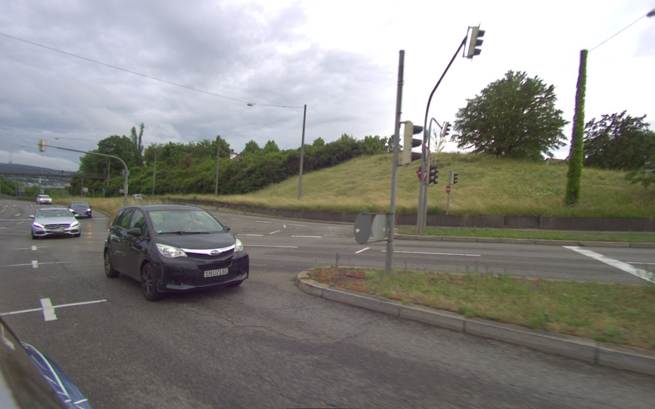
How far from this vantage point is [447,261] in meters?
9.59

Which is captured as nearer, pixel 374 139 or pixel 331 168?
pixel 331 168

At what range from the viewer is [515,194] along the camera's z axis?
2668cm

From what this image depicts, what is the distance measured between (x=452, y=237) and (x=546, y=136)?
88.5 feet

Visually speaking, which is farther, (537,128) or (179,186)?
(179,186)

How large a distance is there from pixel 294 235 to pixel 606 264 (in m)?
12.1

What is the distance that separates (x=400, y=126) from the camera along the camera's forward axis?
22.7ft

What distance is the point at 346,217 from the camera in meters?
29.1

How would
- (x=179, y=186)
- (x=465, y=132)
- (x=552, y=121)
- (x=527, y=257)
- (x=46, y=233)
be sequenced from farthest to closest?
(x=179, y=186) → (x=465, y=132) → (x=552, y=121) → (x=46, y=233) → (x=527, y=257)

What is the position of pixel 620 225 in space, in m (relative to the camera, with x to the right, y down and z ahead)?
(17.72, 1.25, 20.27)

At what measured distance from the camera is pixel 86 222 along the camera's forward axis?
31718 millimetres

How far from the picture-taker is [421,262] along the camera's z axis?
31.4 ft

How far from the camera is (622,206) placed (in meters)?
21.9

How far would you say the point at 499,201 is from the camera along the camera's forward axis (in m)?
25.4

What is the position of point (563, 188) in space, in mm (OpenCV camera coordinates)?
(18371, -1084, 25959)

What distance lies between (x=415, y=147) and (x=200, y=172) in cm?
7528

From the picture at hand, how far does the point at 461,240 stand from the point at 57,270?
13.0 metres

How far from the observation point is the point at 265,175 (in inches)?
2120

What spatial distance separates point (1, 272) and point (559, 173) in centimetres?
3564

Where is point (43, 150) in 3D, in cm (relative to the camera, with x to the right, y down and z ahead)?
(-2313, -425, 2825)

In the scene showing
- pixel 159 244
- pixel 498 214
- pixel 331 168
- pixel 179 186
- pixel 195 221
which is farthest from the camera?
pixel 179 186

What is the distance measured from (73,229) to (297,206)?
19.9 metres
